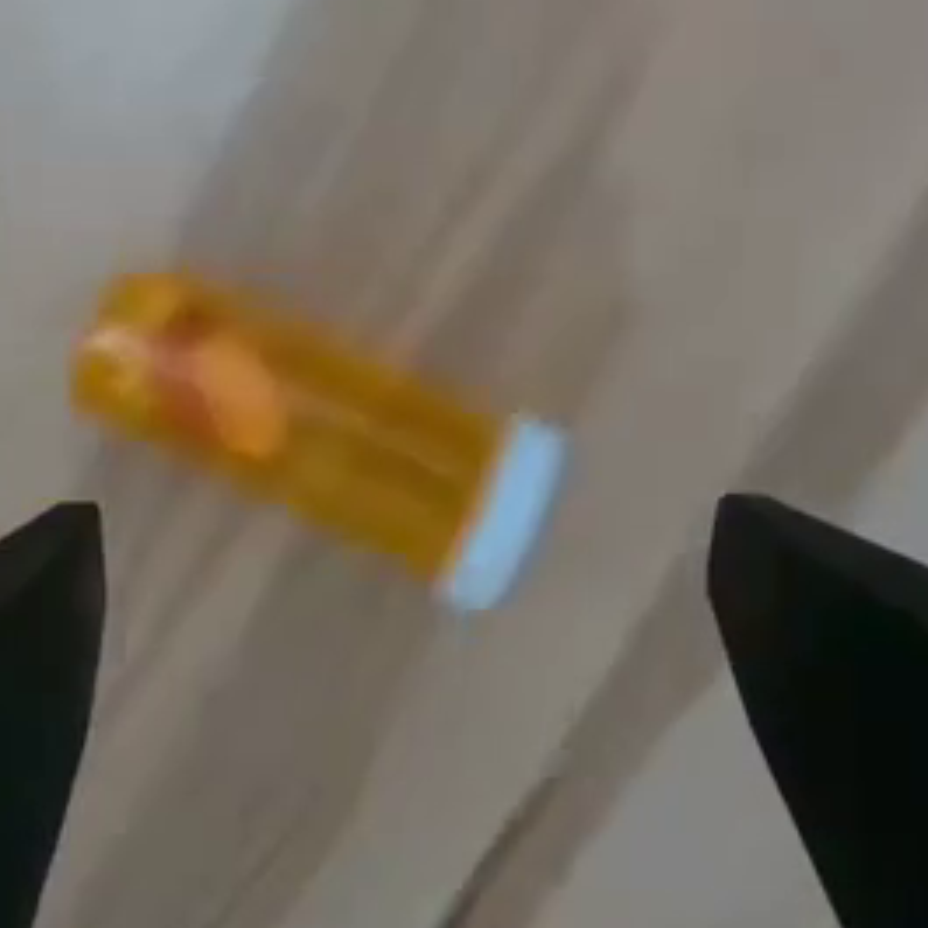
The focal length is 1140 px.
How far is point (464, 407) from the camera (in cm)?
16.0
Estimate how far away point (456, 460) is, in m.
0.153
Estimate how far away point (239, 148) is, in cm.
16.4
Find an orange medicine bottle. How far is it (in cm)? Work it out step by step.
Location: (313, 432)
Edge pixels: (89, 328), (539, 533)
Span in pixels = √((539 - 89)² + (533 - 328)²) = 494 px
Real span ≈ 6.9 cm
Depth = focal length × real span / span in pixels = 1140 × 6.9 / 494 = 15.9 cm
